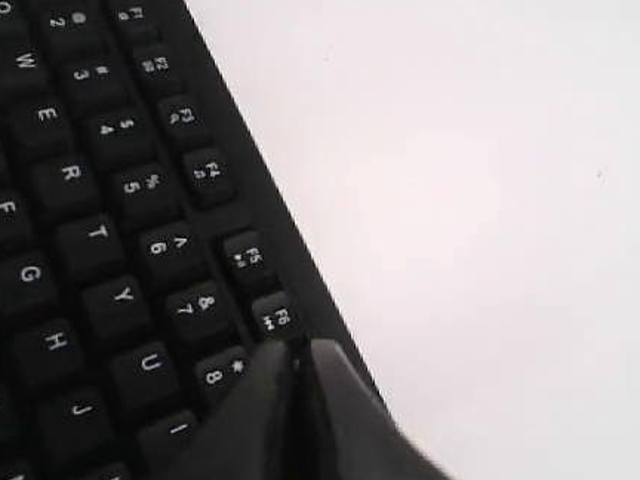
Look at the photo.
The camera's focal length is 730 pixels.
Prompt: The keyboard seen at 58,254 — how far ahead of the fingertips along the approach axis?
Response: Estimated 7.7 centimetres.

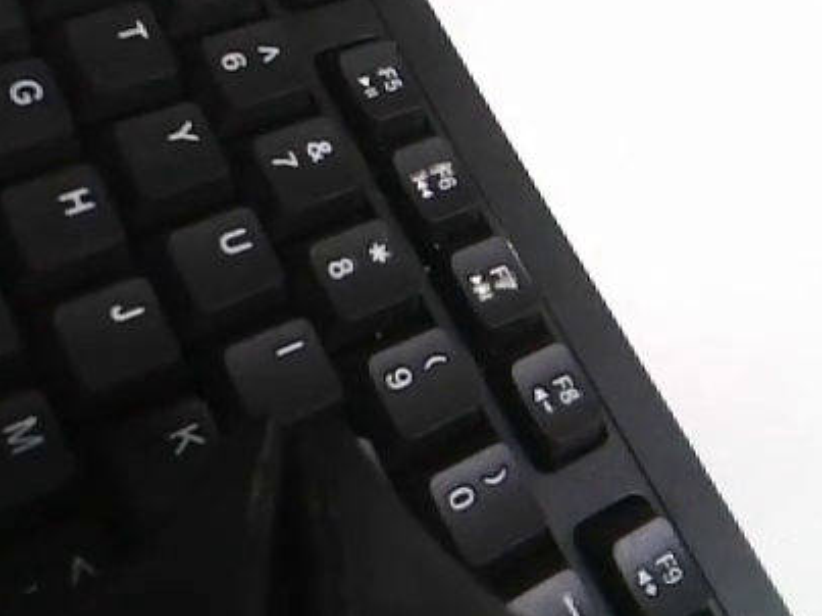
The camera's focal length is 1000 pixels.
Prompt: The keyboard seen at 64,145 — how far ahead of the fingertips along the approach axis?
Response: Estimated 4.5 centimetres.

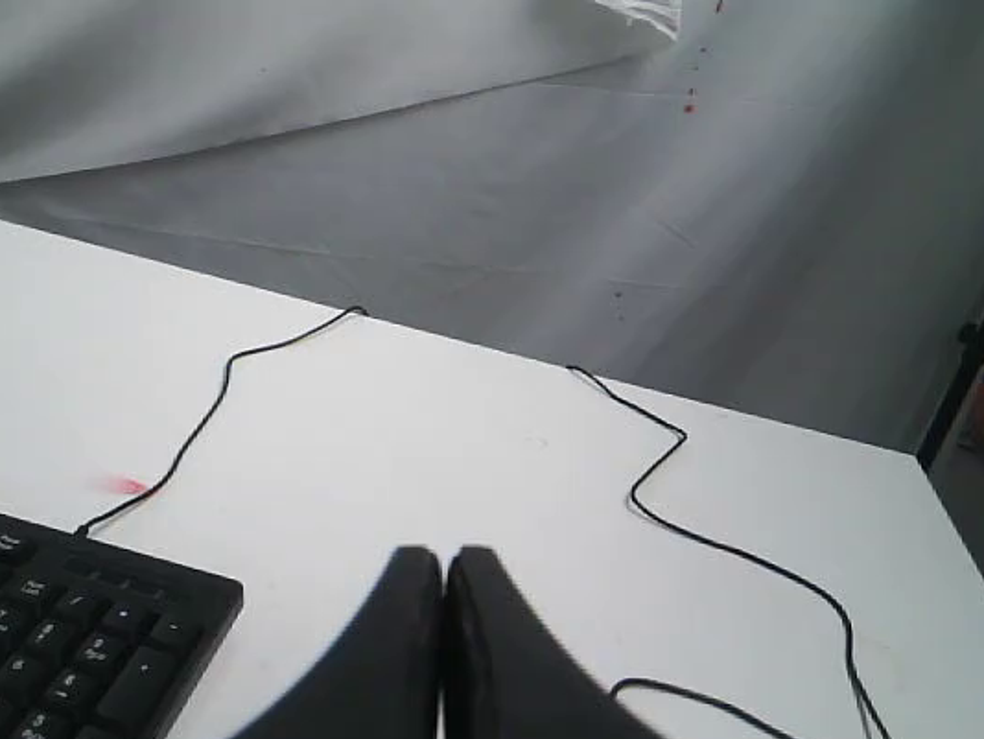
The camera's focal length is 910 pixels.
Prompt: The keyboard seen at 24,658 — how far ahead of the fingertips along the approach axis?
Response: Estimated 17.6 centimetres.

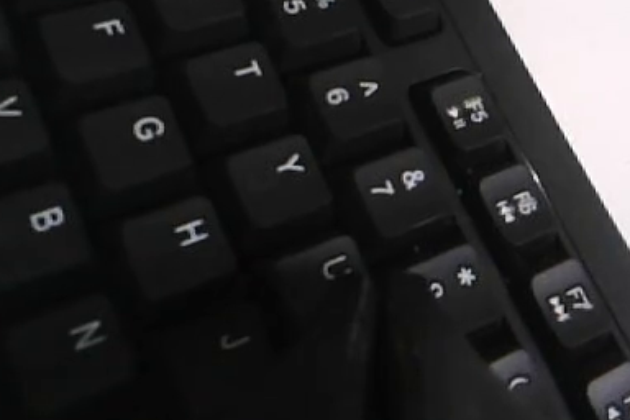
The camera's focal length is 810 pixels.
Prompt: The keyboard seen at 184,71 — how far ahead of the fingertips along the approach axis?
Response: Estimated 3.3 centimetres.

